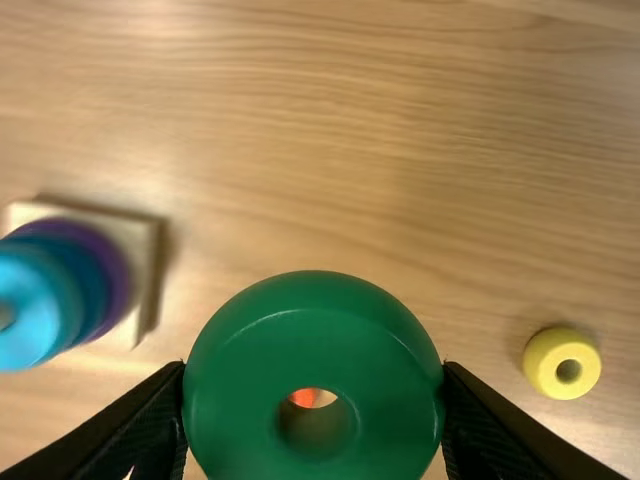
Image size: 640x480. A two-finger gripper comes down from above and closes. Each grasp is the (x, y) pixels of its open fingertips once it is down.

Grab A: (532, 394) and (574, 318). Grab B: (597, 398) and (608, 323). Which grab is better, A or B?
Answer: A

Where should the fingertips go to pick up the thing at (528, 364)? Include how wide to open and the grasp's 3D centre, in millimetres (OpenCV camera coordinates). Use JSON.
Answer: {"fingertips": [[517, 392], [590, 320]], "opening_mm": 71, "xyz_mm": [169, 82, 270]}

